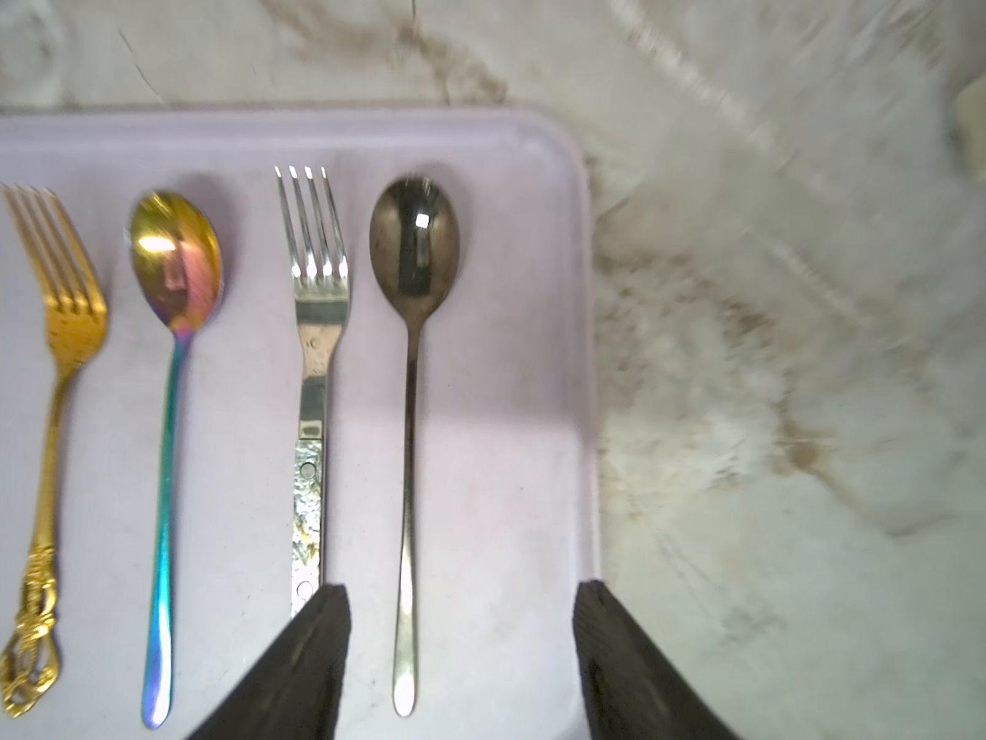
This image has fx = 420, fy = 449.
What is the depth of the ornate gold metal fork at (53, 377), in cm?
16.5
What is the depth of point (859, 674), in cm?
18.3
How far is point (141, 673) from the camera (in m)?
0.179
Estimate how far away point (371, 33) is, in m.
0.194
